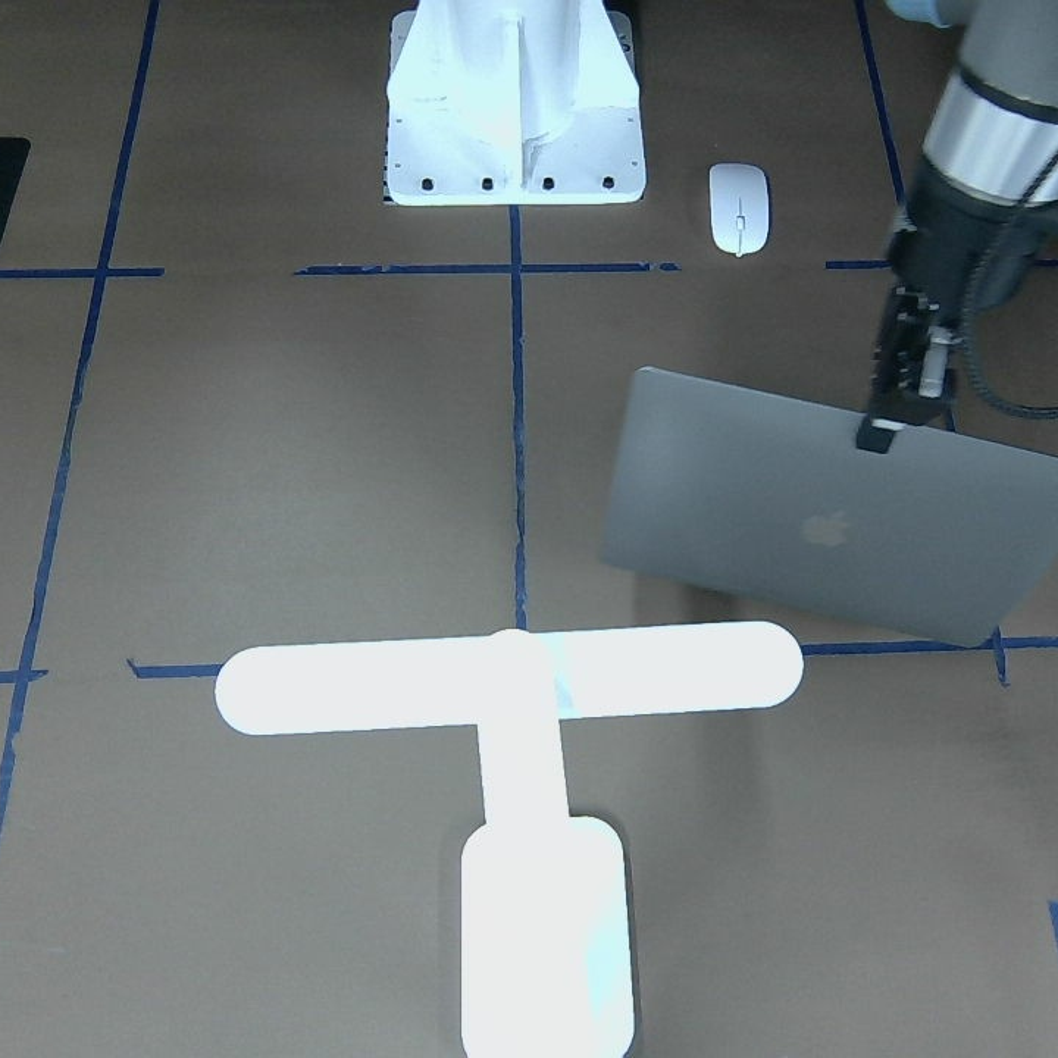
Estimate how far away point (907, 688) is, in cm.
84.3
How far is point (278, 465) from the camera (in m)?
0.896
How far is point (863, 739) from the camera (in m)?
0.818
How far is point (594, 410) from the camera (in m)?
0.928
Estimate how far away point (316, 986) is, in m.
0.728
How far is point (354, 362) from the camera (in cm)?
94.4
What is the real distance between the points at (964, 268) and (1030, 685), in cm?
46.3
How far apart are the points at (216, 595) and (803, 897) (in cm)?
53.0
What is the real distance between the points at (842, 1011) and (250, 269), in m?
0.830
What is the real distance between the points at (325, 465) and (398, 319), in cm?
16.8
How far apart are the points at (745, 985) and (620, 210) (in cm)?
72.4
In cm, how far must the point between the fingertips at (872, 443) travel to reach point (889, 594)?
15.2
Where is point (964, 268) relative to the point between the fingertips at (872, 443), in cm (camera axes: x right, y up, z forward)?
0.9, 7.5, -13.4
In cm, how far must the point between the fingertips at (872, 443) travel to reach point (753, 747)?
29.0
